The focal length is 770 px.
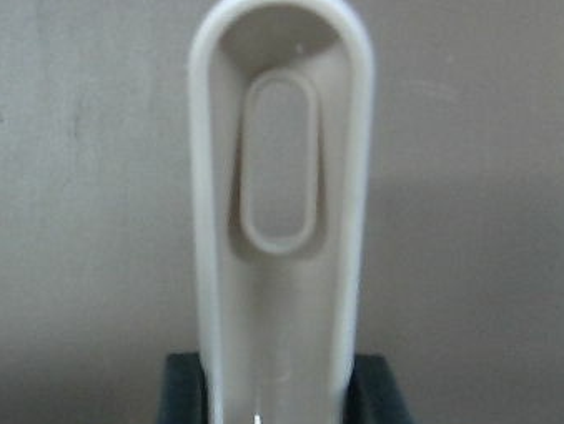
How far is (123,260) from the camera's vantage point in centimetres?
25.6

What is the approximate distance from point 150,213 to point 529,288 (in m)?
0.13

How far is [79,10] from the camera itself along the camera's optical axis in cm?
26.0

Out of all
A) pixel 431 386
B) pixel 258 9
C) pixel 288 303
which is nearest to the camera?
pixel 258 9

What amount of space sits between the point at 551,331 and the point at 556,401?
0.02 meters

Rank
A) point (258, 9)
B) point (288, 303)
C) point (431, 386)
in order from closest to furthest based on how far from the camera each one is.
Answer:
point (258, 9), point (288, 303), point (431, 386)

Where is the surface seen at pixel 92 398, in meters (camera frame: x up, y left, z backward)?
(-0.063, 0.064, -0.254)

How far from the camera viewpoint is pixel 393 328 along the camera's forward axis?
254 mm

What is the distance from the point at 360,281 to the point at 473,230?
1.58 inches

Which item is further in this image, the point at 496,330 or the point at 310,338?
the point at 496,330

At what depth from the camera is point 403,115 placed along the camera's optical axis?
258 mm

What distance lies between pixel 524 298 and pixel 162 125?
0.13 metres

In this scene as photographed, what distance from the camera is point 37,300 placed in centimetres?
25.6

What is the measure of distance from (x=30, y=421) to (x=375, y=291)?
0.12 meters

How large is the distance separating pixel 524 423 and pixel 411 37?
130 millimetres

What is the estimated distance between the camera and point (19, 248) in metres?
0.26

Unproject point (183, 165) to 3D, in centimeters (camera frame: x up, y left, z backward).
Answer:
(1.6, 3.3, -25.8)

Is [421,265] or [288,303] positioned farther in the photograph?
[421,265]

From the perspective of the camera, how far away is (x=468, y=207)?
0.26 metres

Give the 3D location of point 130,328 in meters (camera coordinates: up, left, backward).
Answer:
(-0.039, 0.051, -0.255)

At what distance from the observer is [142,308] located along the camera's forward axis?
0.26 m

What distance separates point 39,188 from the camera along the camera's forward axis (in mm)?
258

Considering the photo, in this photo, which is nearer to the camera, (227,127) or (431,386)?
(227,127)
